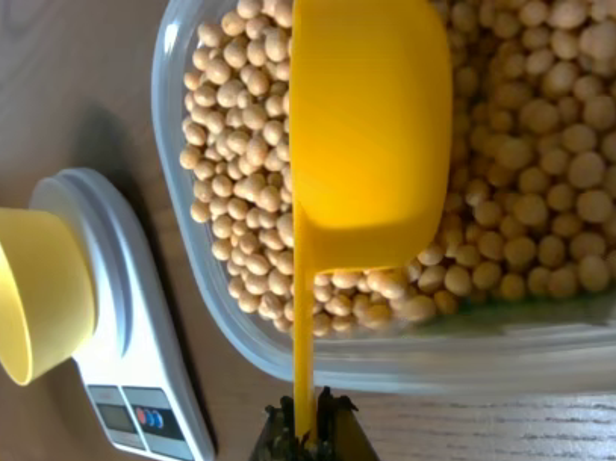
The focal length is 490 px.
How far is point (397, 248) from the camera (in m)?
0.103
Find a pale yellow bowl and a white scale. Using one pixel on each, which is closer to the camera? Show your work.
Pale yellow bowl: at (26, 265), depth ≈ 27.5 cm
White scale: at (127, 360), depth ≈ 33.7 cm
Depths: 27.5 < 33.7
Closer: pale yellow bowl
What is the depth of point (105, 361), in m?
0.363
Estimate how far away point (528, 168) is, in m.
0.106
